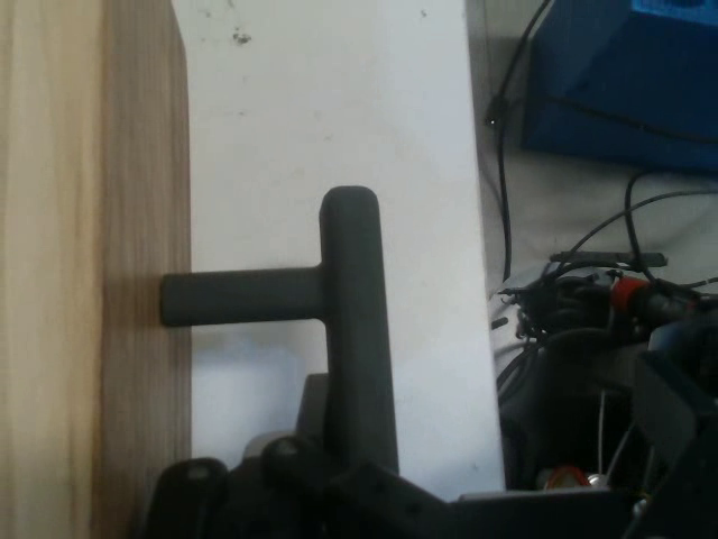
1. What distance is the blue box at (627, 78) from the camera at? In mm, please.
696 millimetres
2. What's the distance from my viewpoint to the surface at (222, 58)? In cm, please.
25.6 centimetres
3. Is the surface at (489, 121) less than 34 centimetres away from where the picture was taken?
No
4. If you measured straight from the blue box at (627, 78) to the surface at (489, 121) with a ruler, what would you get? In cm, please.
19.8 centimetres
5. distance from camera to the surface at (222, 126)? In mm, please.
251 millimetres
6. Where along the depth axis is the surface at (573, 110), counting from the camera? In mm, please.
765 millimetres
